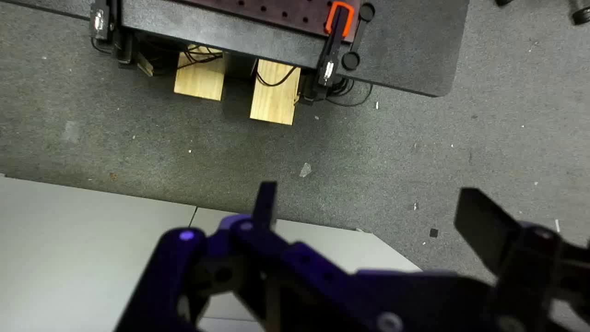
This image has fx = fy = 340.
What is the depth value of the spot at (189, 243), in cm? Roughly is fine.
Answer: It's roughly 11 centimetres from the lens.
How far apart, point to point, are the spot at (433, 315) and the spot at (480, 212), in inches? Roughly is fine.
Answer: They're about 3 inches apart.
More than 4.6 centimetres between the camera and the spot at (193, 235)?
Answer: yep
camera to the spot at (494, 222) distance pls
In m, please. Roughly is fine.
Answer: Estimated at 0.13 metres.
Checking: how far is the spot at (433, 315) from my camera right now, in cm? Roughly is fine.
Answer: Around 8 centimetres.
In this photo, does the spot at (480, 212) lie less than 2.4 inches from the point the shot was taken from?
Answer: nope
